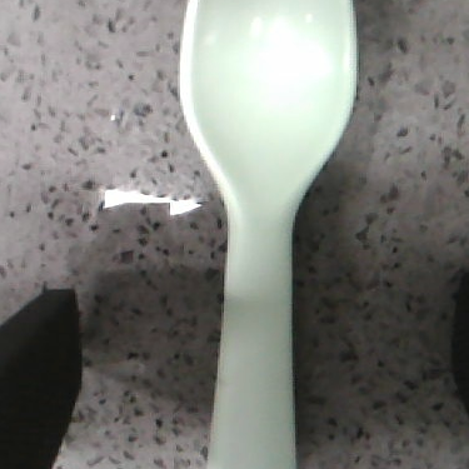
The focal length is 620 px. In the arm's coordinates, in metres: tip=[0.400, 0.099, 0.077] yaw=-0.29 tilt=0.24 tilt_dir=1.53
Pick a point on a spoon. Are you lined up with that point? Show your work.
Spoon: pixel (269, 39)
Going straight down, the gripper lands at: (267, 320)
Error right in the picture ≈ 0.000 m
Error up in the picture ≈ 0.054 m
Picture right, in the arm's axes = (cos(yaw), sin(yaw)) = (cos(-0.29), sin(-0.29)) = (0.958, -0.286)
Picture up, in the arm's axes = (-sin(yaw), cos(yaw)) = (0.286, 0.958)
Move = error right × picture right + error up × picture up = 0.000 × (0.958, -0.286) + 0.054 × (0.286, 0.958) = (0.015, 0.052) m
New position = tip + move = (0.400, 0.099) + (0.015, 0.052) = (0.415, 0.151) m
Length of the move = √(0.015² + 0.052²) = 0.054 m
Lined up (within 0.02 m)? 0.054 ≥ 0.02, so no
